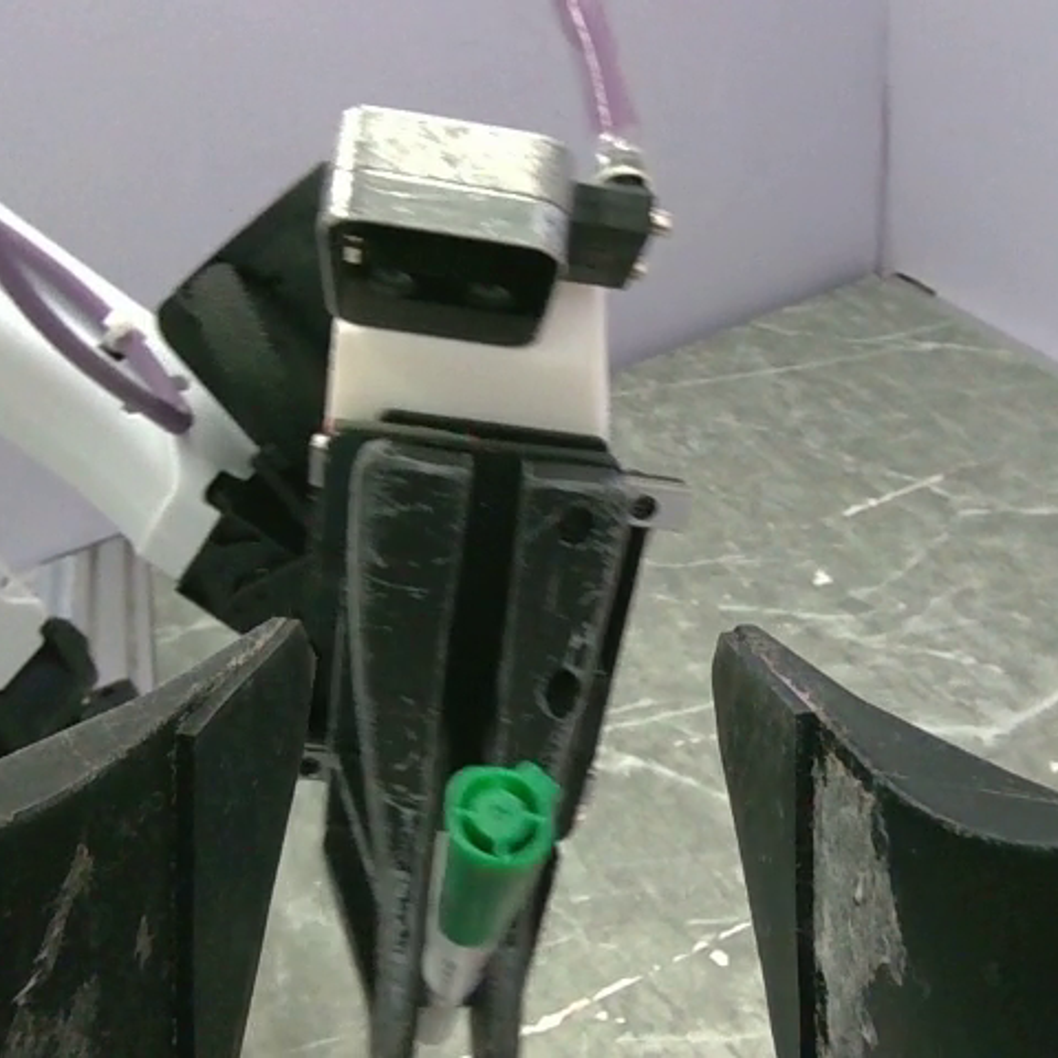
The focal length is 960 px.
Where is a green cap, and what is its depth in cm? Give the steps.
Position in the image: (497, 799)
Edges: (446, 852), (547, 857)
Apparent size = √((547 - 446)² + (857 - 852)²) = 101 px
True size ≈ 1.2 cm
Depth = focal length · true size / apparent size = 960 · 1.2 / 101 = 11.4 cm
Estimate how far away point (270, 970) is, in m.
0.485
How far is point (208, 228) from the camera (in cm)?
69.9
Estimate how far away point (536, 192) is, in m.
0.165
